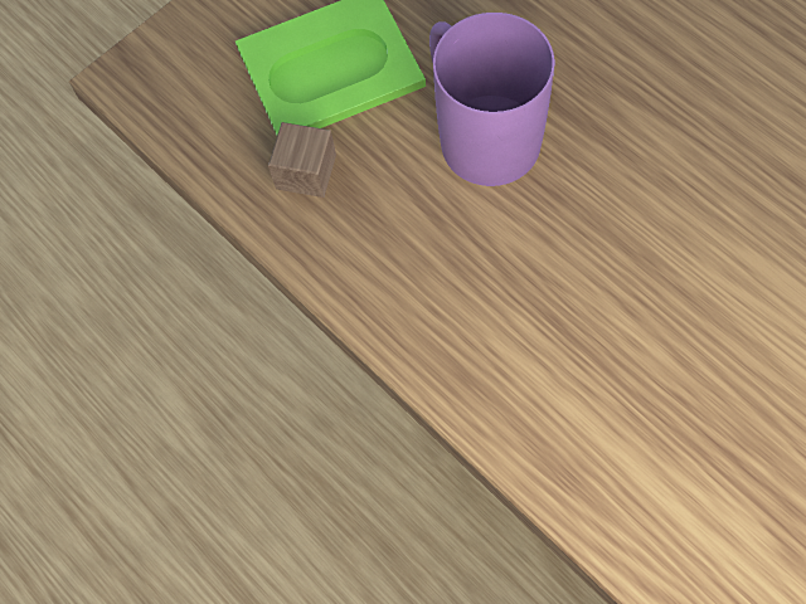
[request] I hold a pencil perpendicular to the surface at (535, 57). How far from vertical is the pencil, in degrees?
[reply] 89
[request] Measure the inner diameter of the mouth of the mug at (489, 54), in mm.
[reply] 82
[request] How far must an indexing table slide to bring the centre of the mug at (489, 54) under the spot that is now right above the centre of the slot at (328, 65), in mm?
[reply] 147
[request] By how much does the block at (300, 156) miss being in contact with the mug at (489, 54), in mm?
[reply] 81
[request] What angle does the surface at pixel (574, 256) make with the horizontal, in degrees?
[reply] 0
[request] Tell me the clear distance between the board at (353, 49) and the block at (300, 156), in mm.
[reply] 6
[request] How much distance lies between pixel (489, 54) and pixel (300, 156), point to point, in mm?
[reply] 162
